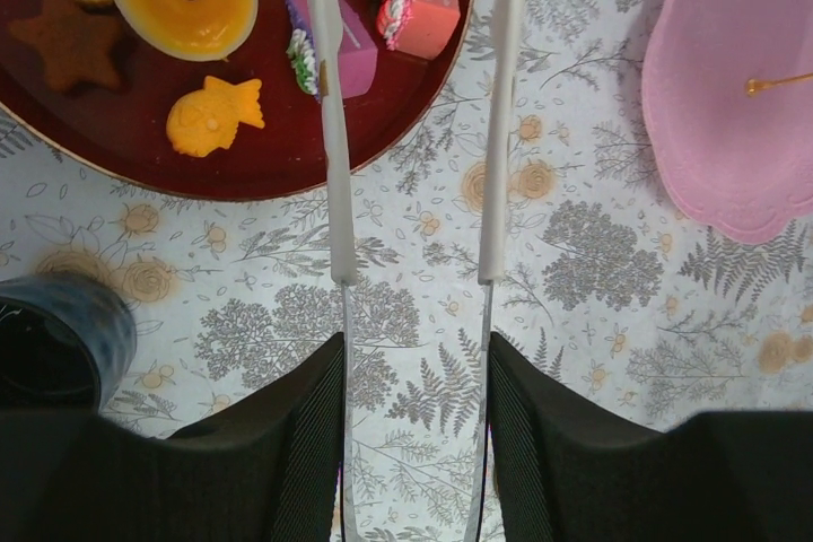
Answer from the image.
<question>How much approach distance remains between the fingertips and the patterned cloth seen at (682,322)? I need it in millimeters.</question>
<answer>173</answer>
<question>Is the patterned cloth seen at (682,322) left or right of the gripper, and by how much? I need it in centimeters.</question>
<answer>23.8 to the right</answer>
